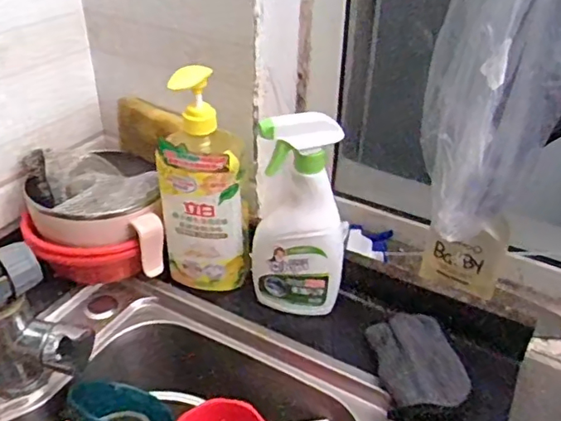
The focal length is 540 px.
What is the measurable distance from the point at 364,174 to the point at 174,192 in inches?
15.44

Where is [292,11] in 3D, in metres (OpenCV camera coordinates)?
(0.015, -0.235, 0.627)

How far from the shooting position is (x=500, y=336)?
0.58 meters

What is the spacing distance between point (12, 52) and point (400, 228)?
0.52 meters

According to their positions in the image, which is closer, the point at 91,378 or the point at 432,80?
the point at 432,80

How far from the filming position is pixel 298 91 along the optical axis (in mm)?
700

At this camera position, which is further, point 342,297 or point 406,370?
point 342,297

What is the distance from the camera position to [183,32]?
2.063 ft

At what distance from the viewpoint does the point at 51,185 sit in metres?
0.64

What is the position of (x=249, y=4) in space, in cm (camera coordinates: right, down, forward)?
(-3.2, -21.4, 55.5)

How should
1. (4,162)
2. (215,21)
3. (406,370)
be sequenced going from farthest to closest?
(4,162) → (215,21) → (406,370)

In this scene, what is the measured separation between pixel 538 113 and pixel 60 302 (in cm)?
56.7

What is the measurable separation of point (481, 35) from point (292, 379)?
15.54 inches

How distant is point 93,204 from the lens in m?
0.64

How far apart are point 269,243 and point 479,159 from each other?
23.4 cm

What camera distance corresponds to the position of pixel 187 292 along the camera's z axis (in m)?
0.66

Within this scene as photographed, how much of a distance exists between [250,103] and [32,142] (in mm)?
283

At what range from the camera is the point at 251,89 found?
0.61 meters

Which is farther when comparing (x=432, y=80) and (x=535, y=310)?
(x=535, y=310)

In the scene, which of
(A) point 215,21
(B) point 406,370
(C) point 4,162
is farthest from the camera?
(C) point 4,162

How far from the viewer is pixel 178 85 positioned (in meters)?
0.53

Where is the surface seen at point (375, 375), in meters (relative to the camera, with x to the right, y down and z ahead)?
(0.098, 0.168, 0.560)

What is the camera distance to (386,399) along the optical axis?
0.54 meters
